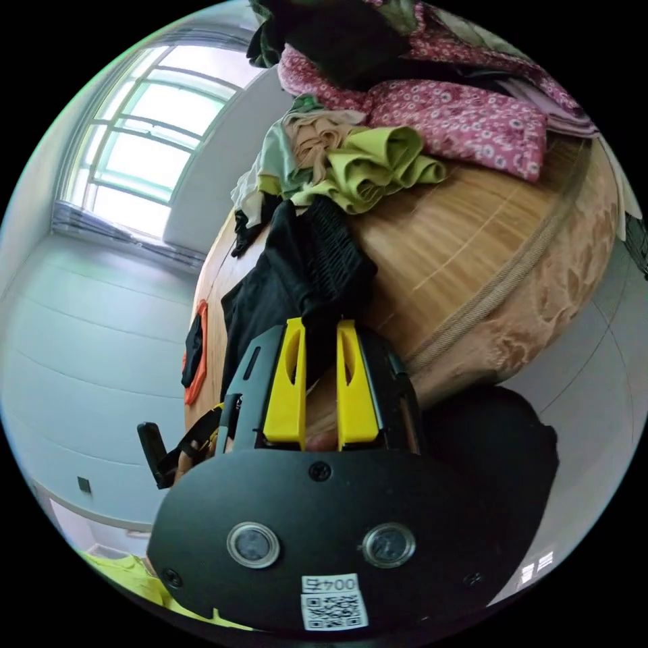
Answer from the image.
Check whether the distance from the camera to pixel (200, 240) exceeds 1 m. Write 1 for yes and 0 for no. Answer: 1
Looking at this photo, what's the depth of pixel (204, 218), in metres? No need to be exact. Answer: About 1.7 m from the camera.
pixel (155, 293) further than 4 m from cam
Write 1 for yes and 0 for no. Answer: 0
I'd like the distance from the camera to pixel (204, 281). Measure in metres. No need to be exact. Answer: That's 1.1 m.
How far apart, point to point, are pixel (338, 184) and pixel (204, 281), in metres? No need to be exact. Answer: Looks like 1.3 m.
